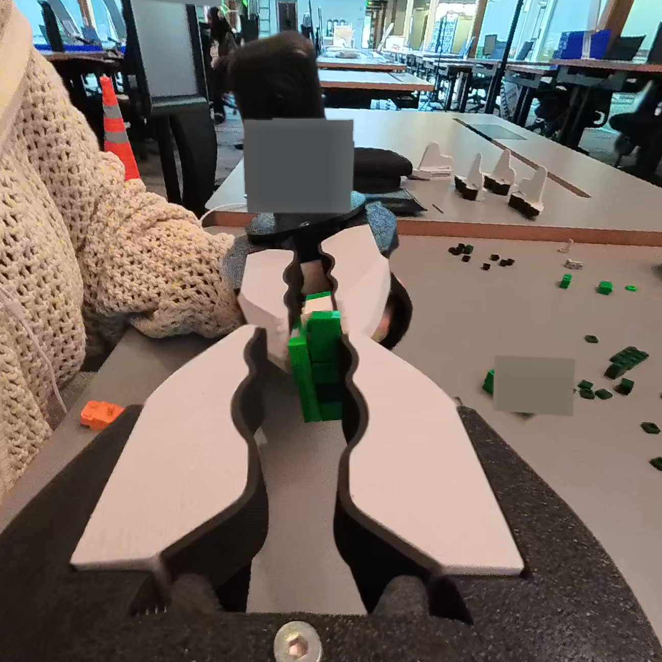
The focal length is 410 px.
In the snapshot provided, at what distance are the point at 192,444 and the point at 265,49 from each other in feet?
0.666

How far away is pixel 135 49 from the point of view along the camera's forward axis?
567 millimetres

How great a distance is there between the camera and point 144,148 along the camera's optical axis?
3.886 metres

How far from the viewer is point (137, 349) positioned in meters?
0.327

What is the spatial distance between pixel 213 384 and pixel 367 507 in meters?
0.048

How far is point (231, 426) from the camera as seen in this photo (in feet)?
0.275

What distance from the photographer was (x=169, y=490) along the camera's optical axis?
69 millimetres

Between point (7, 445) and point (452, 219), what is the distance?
1.802 feet

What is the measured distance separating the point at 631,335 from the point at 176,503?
44.9cm

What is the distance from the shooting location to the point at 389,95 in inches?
102.01

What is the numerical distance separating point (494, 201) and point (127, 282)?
56.0 cm

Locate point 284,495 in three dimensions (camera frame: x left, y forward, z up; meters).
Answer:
(0.028, 0.225, -0.095)

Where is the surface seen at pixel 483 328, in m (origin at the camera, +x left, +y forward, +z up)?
(-0.138, 0.391, -0.001)

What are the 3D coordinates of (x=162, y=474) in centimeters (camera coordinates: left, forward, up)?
(3.2, 7.2, -2.7)

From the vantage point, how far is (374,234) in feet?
0.688

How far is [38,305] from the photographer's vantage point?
231 millimetres

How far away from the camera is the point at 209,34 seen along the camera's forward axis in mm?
3784
